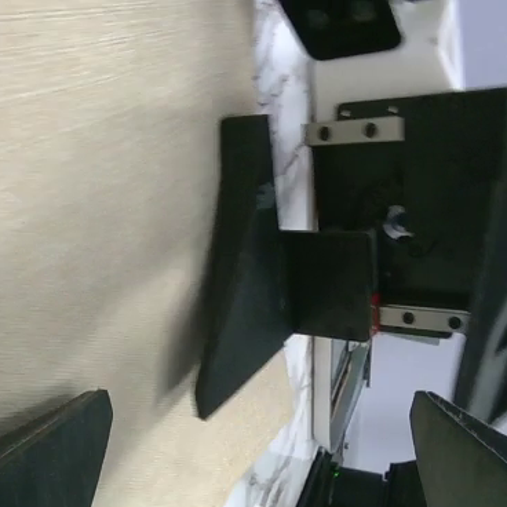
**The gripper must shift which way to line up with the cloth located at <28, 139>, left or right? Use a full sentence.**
Horizontally, the cloth located at <28, 139> is offset from the gripper to the left.

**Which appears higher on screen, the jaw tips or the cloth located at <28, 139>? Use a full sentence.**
In the image, the cloth located at <28, 139> appears higher than the jaw tips.

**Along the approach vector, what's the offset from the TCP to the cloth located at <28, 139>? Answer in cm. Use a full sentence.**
Measured along the approach axis, the fingertips are short of the cloth located at <28, 139> by 3.5 cm.

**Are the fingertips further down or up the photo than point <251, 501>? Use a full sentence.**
The fingertips are further up in the photo.

